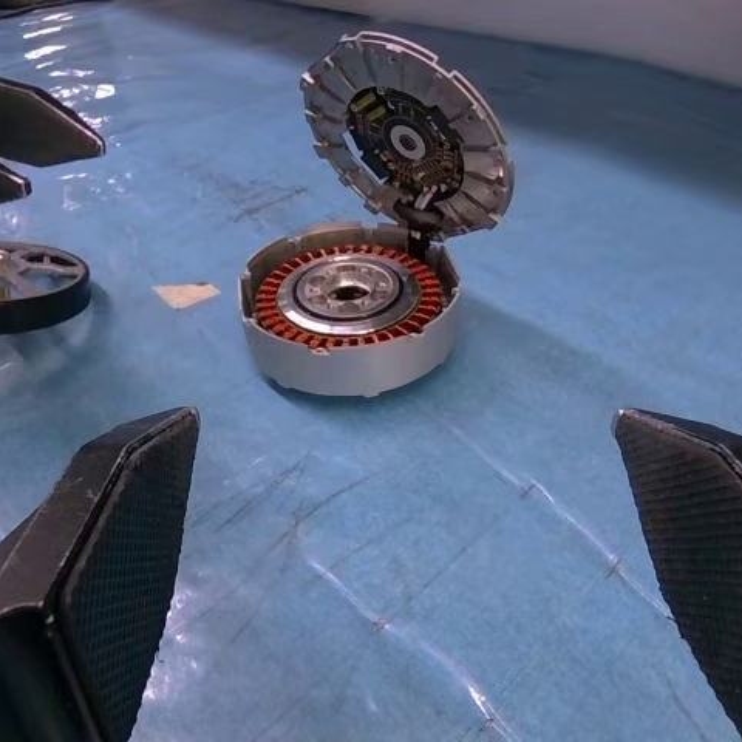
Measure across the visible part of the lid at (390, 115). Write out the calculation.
True span ≈ 8.7 cm
Edge pixels: (330, 51), (494, 226)
Apparent span = sqrt((494 - 330)^2 + (226 - 51)^2) = 240 px
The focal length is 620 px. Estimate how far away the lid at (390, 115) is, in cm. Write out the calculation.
Depth = focal length * true span / apparent span = 620 * 8.7 / 240 = 22.5 cm
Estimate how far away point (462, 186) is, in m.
0.233
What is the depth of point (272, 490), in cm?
21.0
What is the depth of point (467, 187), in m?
0.232
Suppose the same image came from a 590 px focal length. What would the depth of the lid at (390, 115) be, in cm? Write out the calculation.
Depth = focal length * true span / apparent span = 590 * 8.7 / 240 = 21.4 cm
